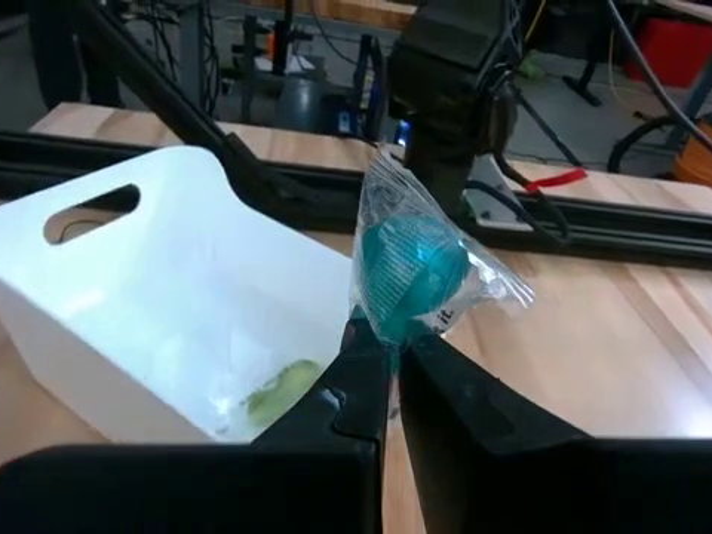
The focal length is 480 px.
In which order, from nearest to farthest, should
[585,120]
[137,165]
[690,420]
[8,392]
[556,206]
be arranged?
[8,392]
[137,165]
[690,420]
[556,206]
[585,120]

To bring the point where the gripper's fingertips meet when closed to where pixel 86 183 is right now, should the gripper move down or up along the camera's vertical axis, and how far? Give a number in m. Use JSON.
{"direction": "up", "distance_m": 0.060}

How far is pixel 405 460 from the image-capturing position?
23.9 centimetres

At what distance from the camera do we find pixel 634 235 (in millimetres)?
427

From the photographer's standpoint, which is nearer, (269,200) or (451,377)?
(451,377)

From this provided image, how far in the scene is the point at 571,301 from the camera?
36.5cm

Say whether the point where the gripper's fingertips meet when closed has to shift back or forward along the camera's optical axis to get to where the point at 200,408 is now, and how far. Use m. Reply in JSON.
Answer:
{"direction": "forward", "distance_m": 0.129}

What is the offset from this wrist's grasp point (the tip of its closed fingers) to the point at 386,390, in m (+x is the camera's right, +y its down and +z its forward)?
(-0.006, 0.001, -0.035)

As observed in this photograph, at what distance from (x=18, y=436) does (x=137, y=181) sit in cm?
13.7

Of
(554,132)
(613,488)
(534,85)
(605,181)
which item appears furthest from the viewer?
(534,85)

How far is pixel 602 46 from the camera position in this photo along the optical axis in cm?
405.0

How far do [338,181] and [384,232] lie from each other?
324 millimetres

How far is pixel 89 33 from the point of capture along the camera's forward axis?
287mm

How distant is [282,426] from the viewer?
0.062 meters

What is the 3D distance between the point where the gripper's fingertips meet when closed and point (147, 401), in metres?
0.099

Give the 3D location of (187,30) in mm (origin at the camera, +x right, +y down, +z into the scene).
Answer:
(-417, -586, 1192)

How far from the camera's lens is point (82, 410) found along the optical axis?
220 millimetres

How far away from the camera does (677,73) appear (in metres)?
3.916

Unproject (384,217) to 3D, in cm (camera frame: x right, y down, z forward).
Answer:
(0.6, -1.1, 10.3)

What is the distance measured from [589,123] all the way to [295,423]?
365.2cm

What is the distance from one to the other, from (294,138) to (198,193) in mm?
246

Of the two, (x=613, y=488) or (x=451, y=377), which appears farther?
(x=451, y=377)

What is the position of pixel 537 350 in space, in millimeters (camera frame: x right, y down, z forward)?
(119, 55, 316)

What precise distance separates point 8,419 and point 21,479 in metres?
0.238

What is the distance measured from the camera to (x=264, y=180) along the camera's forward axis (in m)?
0.353

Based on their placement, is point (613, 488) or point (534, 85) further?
point (534, 85)

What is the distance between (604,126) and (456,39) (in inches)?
133.86
